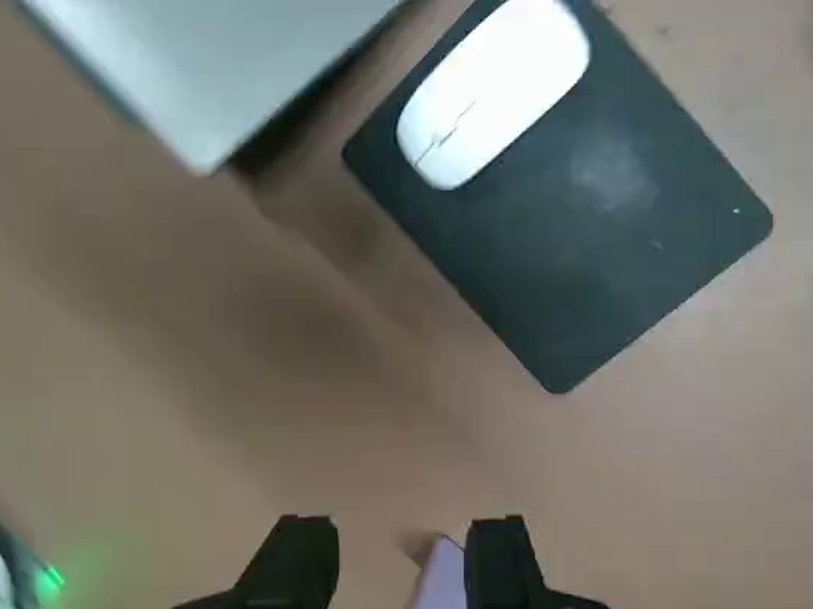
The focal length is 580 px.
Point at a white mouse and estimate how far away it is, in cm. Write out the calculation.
Position in the image: (525, 55)
Edges: (453, 50), (530, 127)
Span in pixels = sqrt((530 - 453)**2 + (127 - 50)**2) = 109 px
Real span ~ 5.8 cm
Depth = focal length * real span / span in pixels = 580 * 5.8 / 109 = 30.9 cm
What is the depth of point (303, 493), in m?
0.426
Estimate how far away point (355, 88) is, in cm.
34.4
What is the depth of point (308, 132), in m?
0.356
